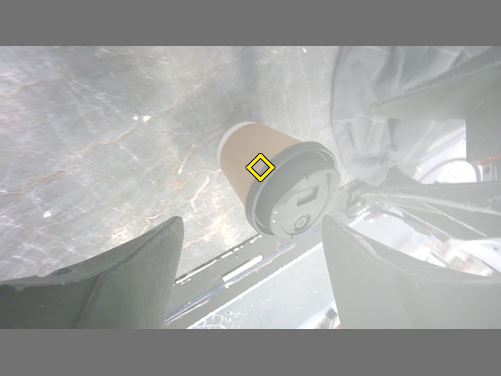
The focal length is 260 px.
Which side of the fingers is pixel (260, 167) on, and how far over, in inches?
0.3 inches right
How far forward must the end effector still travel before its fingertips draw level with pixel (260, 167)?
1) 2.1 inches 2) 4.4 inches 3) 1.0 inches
1)
